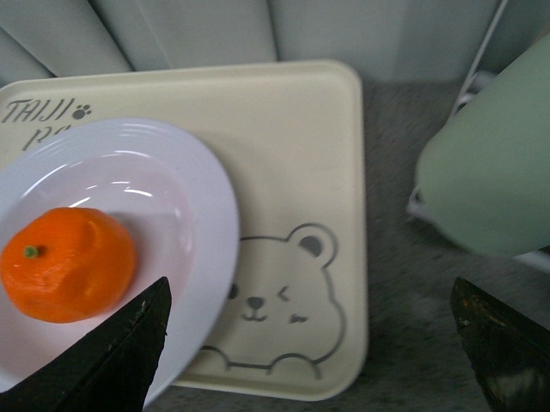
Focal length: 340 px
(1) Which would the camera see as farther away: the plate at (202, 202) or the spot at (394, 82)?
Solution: Probably the spot at (394, 82).
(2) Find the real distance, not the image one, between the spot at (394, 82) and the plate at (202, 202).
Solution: It's about 0.196 m.
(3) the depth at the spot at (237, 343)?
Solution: 0.214 m from the camera.
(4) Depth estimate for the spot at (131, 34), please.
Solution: The depth is 0.309 m.
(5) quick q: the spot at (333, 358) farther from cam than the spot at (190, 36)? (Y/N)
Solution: N.
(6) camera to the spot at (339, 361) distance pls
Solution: About 0.198 m.
